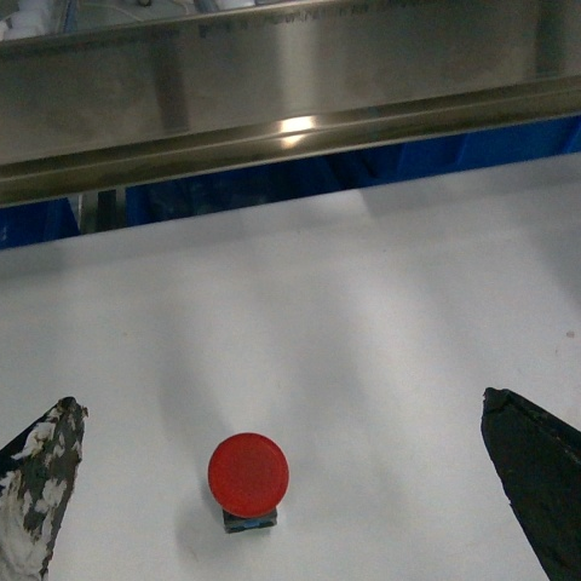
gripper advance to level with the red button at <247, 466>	8.1 cm
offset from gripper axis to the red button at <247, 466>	0.7 cm to the left; 11.2 cm down
